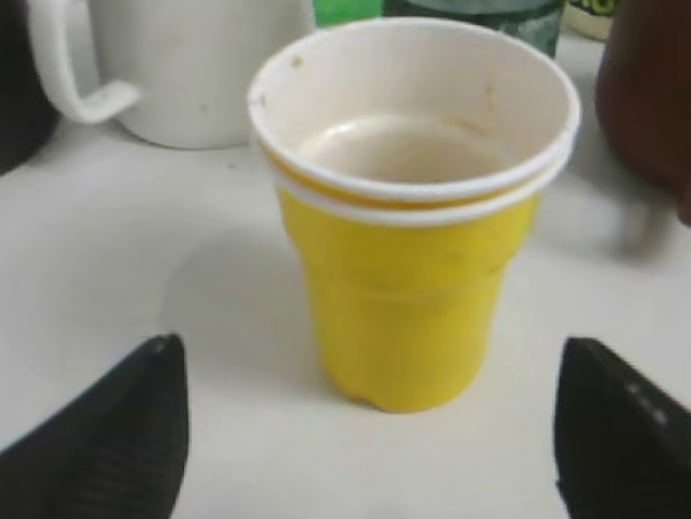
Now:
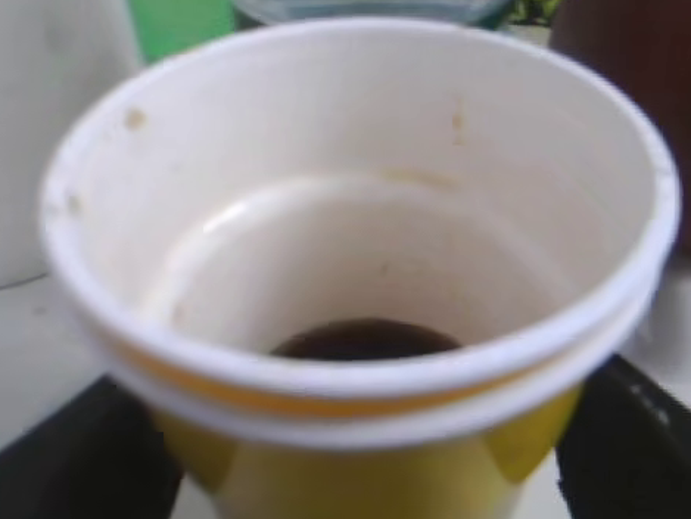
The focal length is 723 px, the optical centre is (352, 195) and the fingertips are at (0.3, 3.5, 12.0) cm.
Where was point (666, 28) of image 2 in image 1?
[679, 29]
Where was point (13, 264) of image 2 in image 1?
[217, 135]
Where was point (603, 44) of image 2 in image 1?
[643, 36]
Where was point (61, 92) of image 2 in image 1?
[264, 27]
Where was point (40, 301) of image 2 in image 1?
[232, 161]
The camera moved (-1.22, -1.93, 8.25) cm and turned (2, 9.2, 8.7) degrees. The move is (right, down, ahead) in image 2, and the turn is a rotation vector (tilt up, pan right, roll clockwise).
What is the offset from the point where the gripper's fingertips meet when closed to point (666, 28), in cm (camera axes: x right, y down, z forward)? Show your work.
Match in image 1: (679, 29)
Lens distortion: small
Without the rotation = (679, 29) rotated by (-2, -9.2, -8.7) degrees = (521, 27)
Shift in x = 521 - 666 = -145 px
Pixels from centre = 521 - 352 = 169 px
Depth = (focal length * move right - pixels from centre * move ahead) / shift = (723 * (-1.22) - 169 * 8.25) / (-145) = (-882.06 - 1394.25) / (-145) = -2276.31 / (-145) = 15.7 cm
Right of the camera = (x - centre x) * depth / focal length = (666 - 352) * 15.7 / 723 = 6.8 cm
Down from the camera = (y - centre y) * depth / focal length = (28 - 195) * 15.7 / 723 = -3.6 cm
Offset = (right, down, depth) - fingertips = (6.8, -3.6, 15.7) - (0.3, 3.5, 12.0) = (6.5, -7.1, 3.7) cm
Between the fingers? no
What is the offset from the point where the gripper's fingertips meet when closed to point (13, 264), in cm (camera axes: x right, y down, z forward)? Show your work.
Match in image 1: (217, 135)
Lens distortion: small
Without the rotation = (217, 135) rotated by (-2, -9.2, -8.7) degrees = (87, 189)
Shift in y = 189 - 264 = -75 px
Pixels from centre = 189 - 195 = -6 px
Depth = (focal length * move down - pixels from centre * move ahead) / shift = (723 * (-1.93) - (-6) * 8.25) / (-75) = (-1395.39 - (-49.5)) / (-75) = -1345.89 / (-75) = 17.9 cm
Right of the camera = (x - centre x) * depth / focal length = (13 - 352) * 17.9 / 723 = -8.4 cm
Down from the camera = (y - centre y) * depth / focal length = (264 - 195) * 17.9 / 723 = 1.7 cm
Offset = (right, down, depth) - fingertips = (-8.4, 1.7, 17.9) - (0.3, 3.5, 12.0) = (-8.7, -1.8, 5.9) cm
Between the fingers? no
